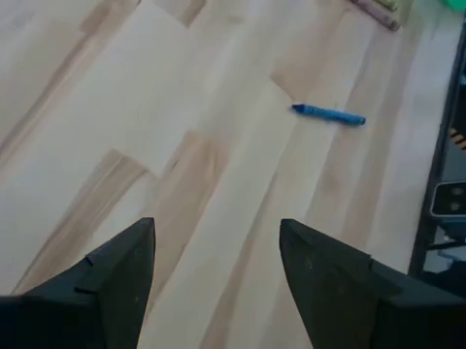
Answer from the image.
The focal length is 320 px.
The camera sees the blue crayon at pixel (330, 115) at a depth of 0.31 m.
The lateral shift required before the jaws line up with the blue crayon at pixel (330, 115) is 0.13 m right.
